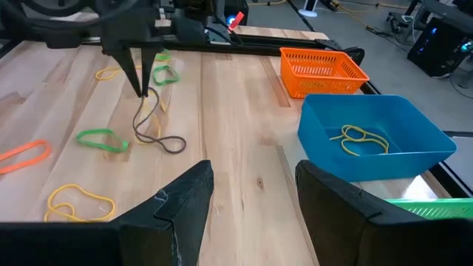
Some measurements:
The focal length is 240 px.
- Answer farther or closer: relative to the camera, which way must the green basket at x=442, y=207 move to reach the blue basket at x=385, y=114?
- Farther
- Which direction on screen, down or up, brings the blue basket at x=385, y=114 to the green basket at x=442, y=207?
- Down
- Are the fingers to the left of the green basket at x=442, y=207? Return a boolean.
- True
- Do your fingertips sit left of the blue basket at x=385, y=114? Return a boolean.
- True
